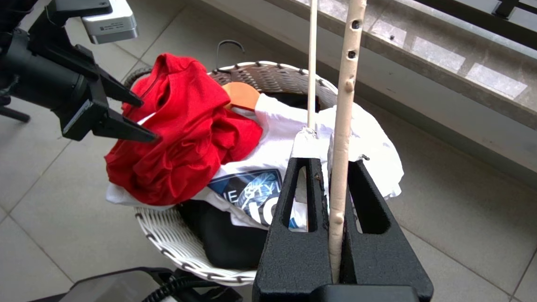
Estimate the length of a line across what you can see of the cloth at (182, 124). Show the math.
Actual size ≈ 20.7 cm
Edge pixels: (118, 185), (221, 88)
Size in the image = sqrt((221 - 118)^2 + (185 - 88)^2) = 141 px
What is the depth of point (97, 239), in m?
0.83
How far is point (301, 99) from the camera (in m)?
0.53
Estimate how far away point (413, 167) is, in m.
0.75
